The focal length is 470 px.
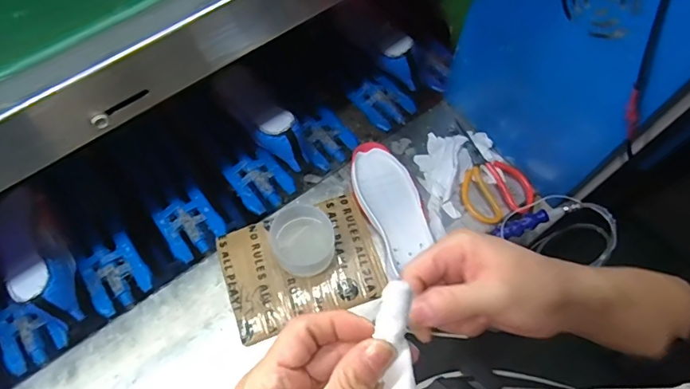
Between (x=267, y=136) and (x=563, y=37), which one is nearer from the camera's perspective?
(x=563, y=37)

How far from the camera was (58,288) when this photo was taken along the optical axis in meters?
0.693

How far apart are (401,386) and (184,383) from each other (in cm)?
51.9

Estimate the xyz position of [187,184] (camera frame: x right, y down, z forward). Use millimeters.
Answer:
(-288, -18, 854)

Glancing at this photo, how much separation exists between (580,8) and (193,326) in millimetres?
671

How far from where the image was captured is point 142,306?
719 millimetres

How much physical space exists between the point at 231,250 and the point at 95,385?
26.6 centimetres

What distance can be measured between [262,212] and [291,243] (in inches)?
5.54

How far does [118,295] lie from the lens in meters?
0.761

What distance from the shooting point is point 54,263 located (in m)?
0.708

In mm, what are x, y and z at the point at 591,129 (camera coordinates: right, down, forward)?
(352, -93, 666)

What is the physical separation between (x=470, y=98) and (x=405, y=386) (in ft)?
2.126

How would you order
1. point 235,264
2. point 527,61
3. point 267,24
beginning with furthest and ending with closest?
1. point 267,24
2. point 235,264
3. point 527,61

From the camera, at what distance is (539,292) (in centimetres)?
29.5

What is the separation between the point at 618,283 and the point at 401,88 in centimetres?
70.0

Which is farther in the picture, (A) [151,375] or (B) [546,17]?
(A) [151,375]

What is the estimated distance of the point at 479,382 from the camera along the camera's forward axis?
403mm

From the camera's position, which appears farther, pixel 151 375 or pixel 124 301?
pixel 124 301

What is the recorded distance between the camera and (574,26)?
22.33 inches

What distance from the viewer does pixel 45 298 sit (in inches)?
26.23

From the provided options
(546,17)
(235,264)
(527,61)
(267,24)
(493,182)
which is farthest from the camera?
(267,24)

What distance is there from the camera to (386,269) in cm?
72.9

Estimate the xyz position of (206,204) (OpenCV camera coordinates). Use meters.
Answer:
(-0.246, 0.018, 0.833)
